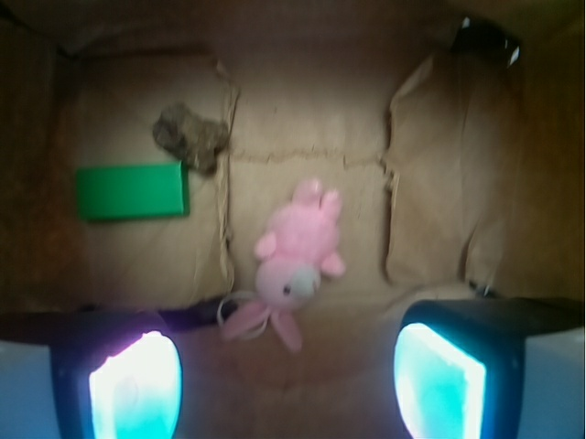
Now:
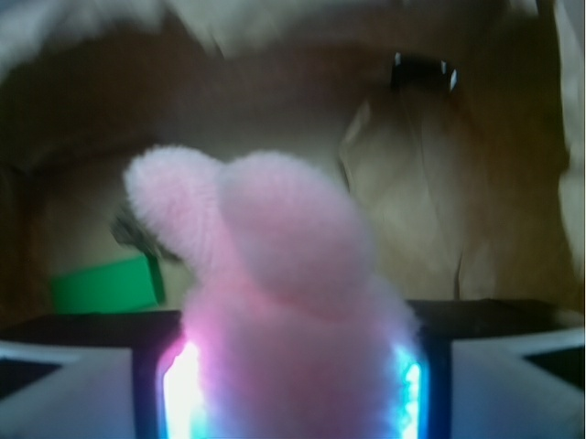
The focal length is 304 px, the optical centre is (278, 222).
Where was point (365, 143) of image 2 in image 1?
[410, 100]
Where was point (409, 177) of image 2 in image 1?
[445, 143]
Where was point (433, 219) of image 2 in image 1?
[458, 188]
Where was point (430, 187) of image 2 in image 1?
[463, 157]
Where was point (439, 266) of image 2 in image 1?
[454, 233]
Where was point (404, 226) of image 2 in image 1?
[430, 188]
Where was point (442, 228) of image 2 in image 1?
[465, 197]
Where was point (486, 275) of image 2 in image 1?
[494, 250]
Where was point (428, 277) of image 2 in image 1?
[441, 241]
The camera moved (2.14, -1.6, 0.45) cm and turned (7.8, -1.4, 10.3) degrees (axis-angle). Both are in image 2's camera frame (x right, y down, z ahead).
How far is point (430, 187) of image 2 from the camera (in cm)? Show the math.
Match in image 1: (463, 157)
Lens distortion: too large to triangulate
Depth by eye ≈ 19.2 cm
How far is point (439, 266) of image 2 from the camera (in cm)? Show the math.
Match in image 1: (454, 233)
Lens distortion: small
Corrected for the turn = (454, 233) rotated by (-7.8, 1.4, -10.3) degrees = (468, 242)
Shift in x = 468 − 439 = 29 px
Pixels from centre = 468 − 278 = 190 px
Depth = (focal length × move right − pixels from centre × move ahead) ÷ shift = (304 × 2.14 − 190 × 0.45) ÷ 29 = (650.56 − 85.5) ÷ 29 = 565.06 ÷ 29 = 19.5 cm
